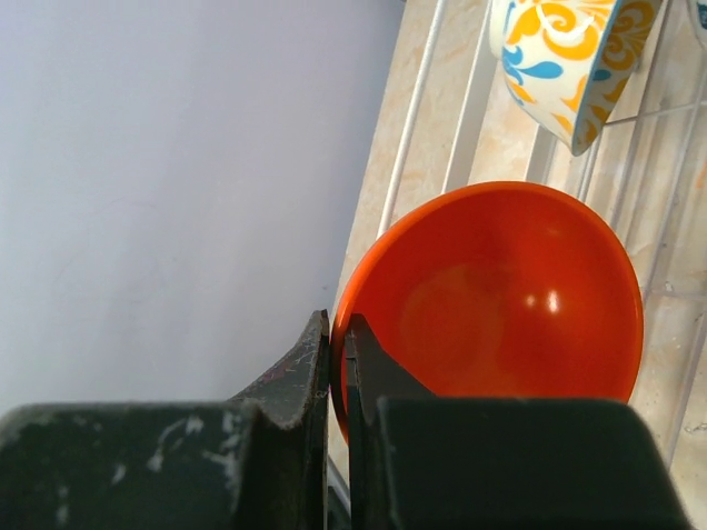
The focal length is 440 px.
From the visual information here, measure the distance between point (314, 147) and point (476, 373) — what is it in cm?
58.4

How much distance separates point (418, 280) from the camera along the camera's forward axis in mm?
171

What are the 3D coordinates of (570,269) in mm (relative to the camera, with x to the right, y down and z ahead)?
(84, 2, 168)

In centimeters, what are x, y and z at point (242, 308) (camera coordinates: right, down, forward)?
(-17.7, 6.9, 69.7)

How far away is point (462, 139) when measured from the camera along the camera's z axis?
9.47 inches

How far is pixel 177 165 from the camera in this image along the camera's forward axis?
643mm

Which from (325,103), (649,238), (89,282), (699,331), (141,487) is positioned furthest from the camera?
(325,103)

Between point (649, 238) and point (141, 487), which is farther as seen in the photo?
point (649, 238)

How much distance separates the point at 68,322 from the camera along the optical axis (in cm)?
61.2

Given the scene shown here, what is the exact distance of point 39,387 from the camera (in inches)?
23.88

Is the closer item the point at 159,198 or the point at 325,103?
the point at 159,198

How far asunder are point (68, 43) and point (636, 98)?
2.204 ft

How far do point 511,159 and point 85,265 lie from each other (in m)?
0.58

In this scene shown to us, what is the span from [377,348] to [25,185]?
25.90 inches

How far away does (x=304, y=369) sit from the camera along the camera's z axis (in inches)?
3.92

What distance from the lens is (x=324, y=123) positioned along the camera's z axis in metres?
0.71

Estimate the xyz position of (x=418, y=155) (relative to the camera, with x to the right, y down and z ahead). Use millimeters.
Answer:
(78, -132, 522)

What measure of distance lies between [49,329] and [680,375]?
27.91 inches

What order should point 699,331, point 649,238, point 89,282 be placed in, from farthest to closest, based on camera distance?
point 89,282 → point 649,238 → point 699,331

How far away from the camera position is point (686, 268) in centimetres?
22.0

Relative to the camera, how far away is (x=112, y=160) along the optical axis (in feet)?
2.02

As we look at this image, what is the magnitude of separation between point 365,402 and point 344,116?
0.69 metres
